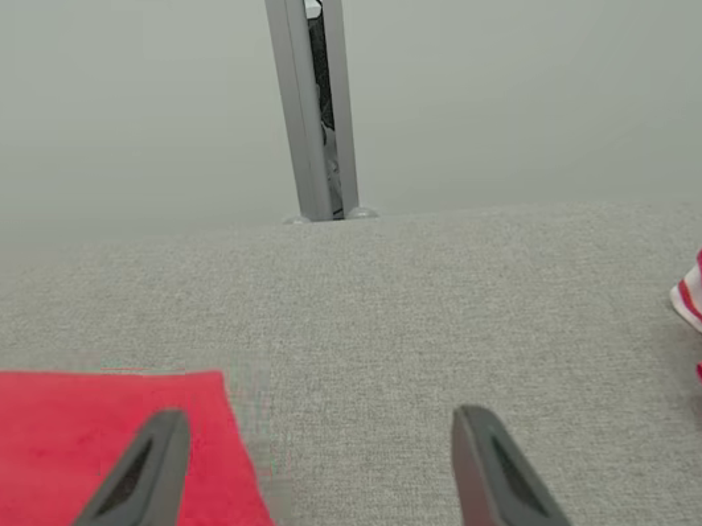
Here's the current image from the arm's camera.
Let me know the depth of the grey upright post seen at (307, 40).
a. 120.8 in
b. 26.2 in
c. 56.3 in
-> b
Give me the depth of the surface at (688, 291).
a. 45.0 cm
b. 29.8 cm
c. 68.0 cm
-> b
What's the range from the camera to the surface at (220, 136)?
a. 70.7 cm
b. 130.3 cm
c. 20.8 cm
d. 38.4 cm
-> a
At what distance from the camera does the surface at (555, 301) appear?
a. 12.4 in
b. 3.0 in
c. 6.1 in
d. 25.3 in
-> a
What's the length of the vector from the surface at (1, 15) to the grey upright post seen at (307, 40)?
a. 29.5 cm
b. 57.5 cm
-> a
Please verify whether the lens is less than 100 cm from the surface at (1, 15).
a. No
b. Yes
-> b
